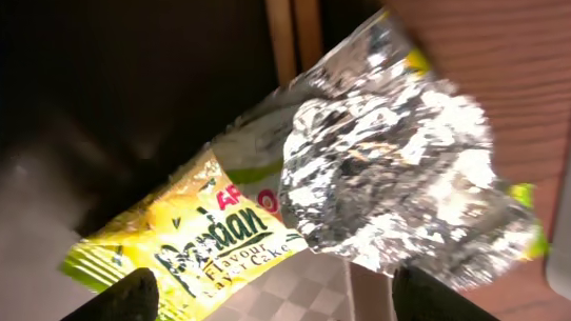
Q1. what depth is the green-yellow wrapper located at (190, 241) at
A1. 105 mm

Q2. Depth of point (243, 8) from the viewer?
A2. 107 mm

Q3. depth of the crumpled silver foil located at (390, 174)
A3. 106 mm

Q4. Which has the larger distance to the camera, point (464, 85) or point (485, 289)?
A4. point (485, 289)

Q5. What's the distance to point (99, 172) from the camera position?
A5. 109 mm

